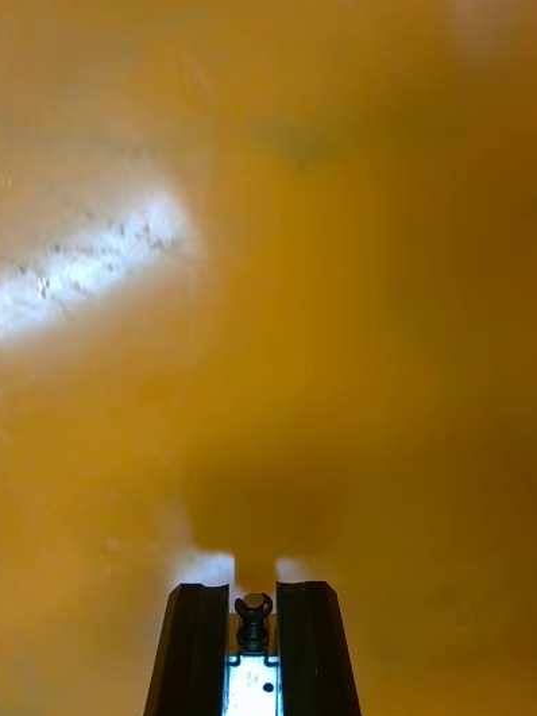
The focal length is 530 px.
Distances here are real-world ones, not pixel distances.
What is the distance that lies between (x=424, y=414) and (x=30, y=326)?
7.7 cm

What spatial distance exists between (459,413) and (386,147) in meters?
0.052

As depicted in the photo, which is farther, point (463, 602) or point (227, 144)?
point (463, 602)

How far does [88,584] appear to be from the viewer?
4.61 inches

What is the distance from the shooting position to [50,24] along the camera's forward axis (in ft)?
0.273

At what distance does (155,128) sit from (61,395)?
0.053 m

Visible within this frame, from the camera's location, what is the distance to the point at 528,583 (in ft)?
0.387

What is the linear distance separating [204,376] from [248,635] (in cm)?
5.0

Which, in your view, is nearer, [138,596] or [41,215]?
[41,215]

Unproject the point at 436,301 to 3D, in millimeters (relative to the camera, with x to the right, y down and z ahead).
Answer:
(31, -10, 98)

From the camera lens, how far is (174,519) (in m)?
0.112

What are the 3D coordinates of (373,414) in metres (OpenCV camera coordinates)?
(0.020, 0.011, 0.105)

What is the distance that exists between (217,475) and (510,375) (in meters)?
0.061

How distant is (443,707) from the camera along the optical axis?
130 millimetres

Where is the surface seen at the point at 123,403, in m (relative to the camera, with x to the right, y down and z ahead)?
(-0.028, 0.009, 0.103)

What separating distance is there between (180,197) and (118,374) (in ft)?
0.116

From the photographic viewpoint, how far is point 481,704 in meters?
0.129

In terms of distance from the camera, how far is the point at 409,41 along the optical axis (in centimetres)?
8.4

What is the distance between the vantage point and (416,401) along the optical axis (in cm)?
10.4

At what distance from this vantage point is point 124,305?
3.84 inches
